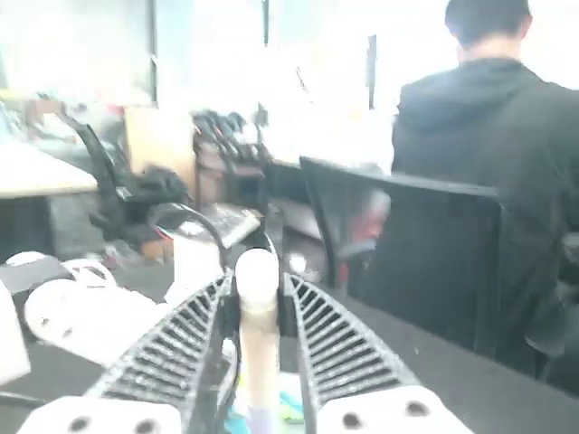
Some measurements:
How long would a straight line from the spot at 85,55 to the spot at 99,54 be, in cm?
Approx. 8.2 centimeters.
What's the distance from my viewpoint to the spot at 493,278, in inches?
Approx. 26.0 inches.
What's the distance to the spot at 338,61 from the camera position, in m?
Approx. 2.475 meters.
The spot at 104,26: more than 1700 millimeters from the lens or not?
Yep.
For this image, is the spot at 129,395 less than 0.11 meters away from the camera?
Yep.
